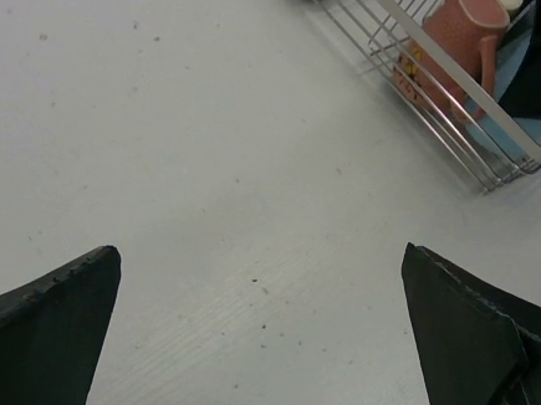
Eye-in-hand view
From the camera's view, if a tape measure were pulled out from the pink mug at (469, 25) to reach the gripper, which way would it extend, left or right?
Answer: left
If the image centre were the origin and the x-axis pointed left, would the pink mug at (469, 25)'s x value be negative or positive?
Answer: negative
